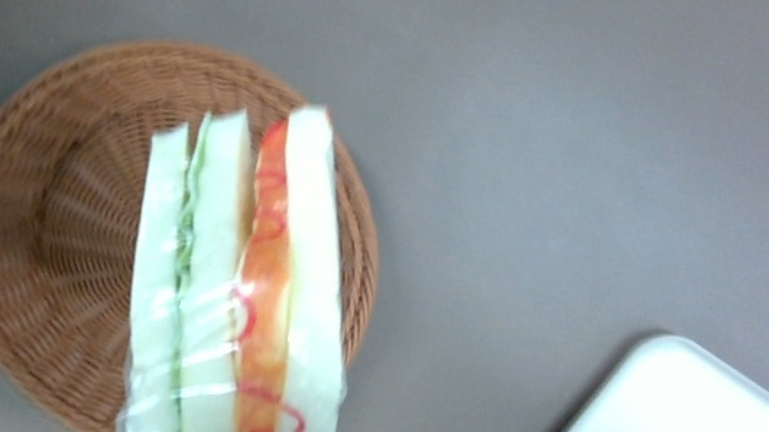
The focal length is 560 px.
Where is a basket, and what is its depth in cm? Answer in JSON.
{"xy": [51, 201], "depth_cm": 42.4}
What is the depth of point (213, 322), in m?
0.127
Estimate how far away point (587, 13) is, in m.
0.392
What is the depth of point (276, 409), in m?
0.118
